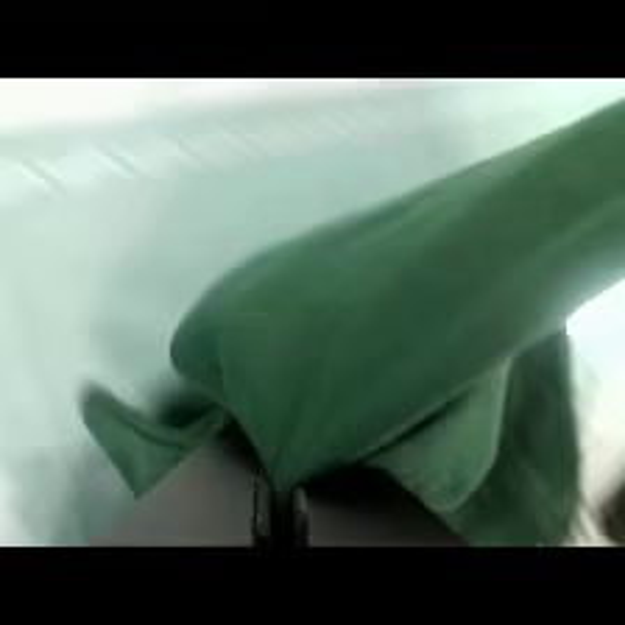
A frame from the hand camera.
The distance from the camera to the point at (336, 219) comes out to 373 millimeters.
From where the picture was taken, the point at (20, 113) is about 265 millimeters away.
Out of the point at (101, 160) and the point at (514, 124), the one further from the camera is the point at (514, 124).
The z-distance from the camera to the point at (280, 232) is 348 millimeters.
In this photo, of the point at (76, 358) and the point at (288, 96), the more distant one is the point at (288, 96).
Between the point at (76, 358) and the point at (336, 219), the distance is 164 millimeters.
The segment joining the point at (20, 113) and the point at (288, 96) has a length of 141 millimeters.
